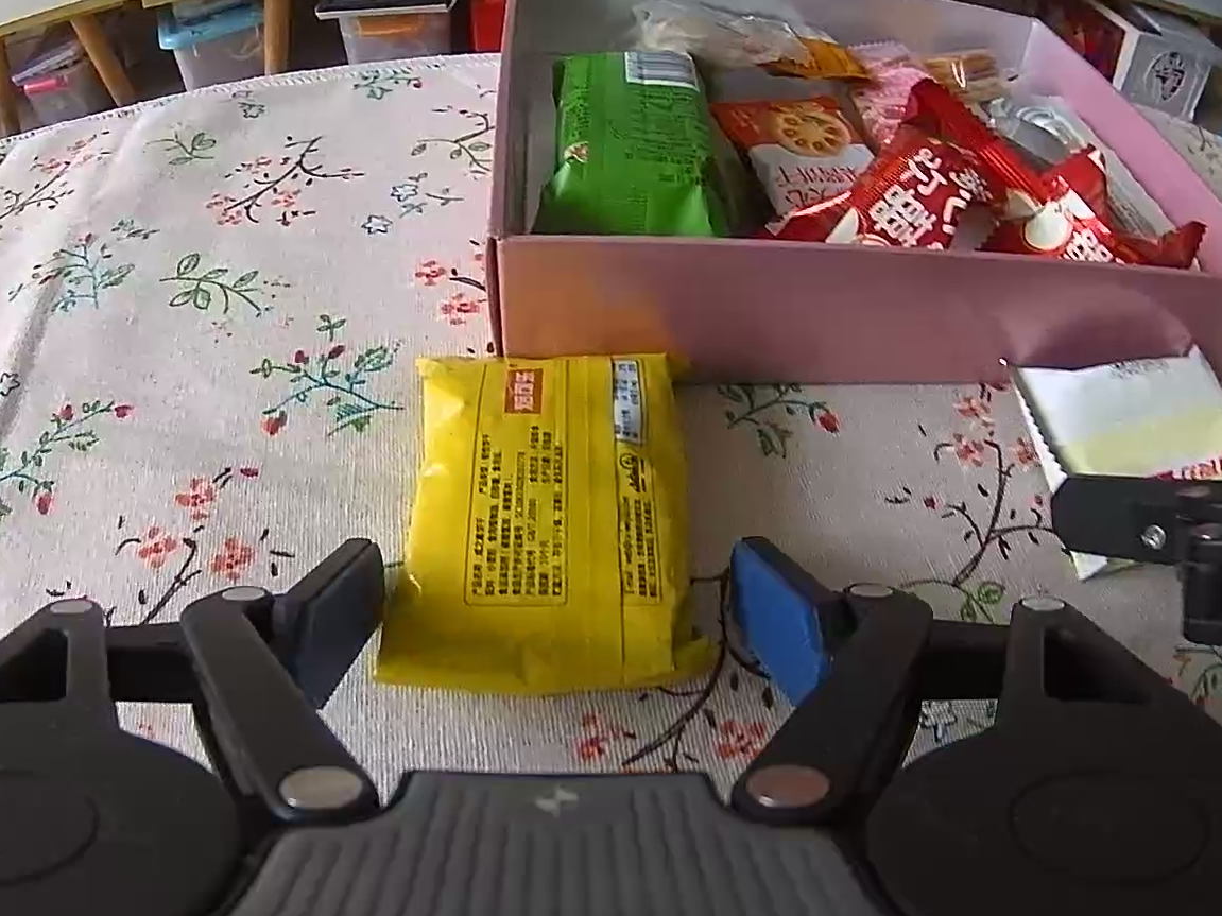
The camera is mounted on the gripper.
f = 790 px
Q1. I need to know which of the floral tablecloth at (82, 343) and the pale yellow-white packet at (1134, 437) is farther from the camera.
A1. floral tablecloth

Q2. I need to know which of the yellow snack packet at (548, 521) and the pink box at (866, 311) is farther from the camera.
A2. pink box

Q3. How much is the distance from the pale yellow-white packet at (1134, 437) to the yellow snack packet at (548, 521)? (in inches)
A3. 6.2

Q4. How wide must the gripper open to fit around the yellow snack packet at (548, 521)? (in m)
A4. 0.054

